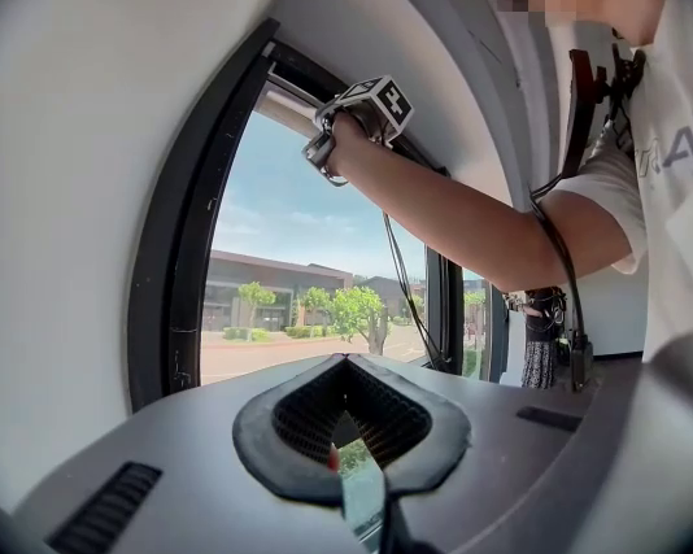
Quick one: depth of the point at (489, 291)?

1951 mm.

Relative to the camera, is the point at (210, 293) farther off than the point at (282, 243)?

No.

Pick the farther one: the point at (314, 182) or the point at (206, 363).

The point at (314, 182).

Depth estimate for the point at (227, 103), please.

220 mm.

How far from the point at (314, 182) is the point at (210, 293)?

368 mm.

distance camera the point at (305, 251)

462 mm.

